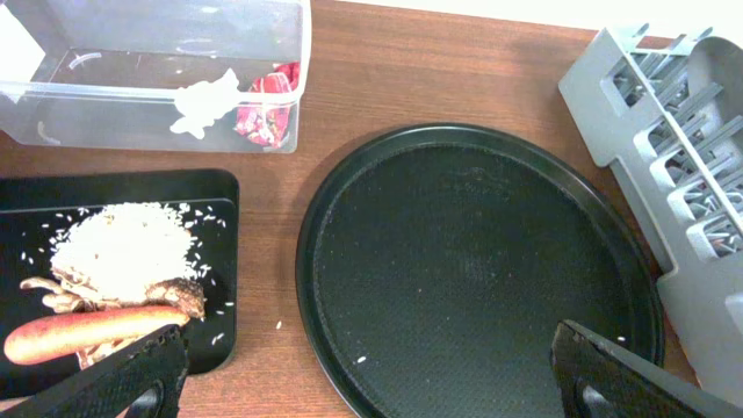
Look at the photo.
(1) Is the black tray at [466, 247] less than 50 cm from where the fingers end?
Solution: Yes.
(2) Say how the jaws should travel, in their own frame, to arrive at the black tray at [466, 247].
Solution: 9.9 cm to the right; 14.0 cm down; 27.0 cm forward.
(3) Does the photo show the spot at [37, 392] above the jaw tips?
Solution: No.
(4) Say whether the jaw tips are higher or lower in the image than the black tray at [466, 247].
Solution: Lower.
